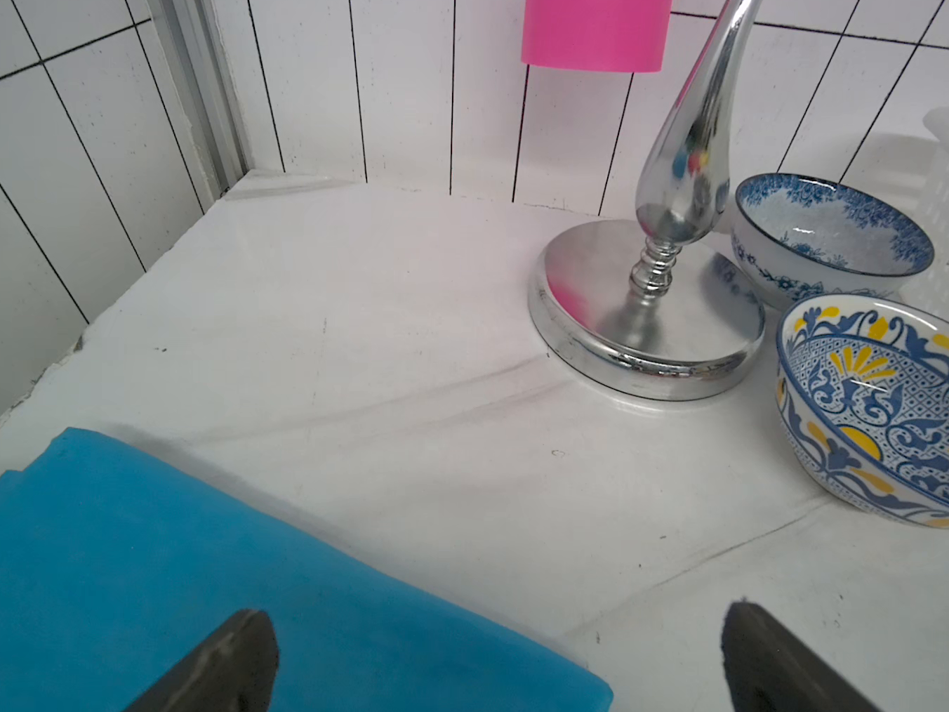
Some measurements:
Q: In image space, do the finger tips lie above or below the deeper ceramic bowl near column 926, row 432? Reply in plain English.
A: In the photo, the finger tips are below the deeper ceramic bowl near column 926, row 432.
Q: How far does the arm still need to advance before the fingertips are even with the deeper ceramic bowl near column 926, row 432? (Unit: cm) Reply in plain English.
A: The approach depth from the fingertips to the deeper ceramic bowl near column 926, row 432 is about 13.0 cm.
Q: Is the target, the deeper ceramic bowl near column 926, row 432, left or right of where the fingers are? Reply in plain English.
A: To line up with the deeper ceramic bowl near column 926, row 432, the gripper must shift right.
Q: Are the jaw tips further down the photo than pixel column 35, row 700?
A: No.
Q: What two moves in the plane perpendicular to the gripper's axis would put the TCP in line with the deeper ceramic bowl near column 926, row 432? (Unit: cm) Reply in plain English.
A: To line the gripper up with the deeper ceramic bowl near column 926, row 432 in its own frame, it should move 22.1 cm right and 4.9 cm down.
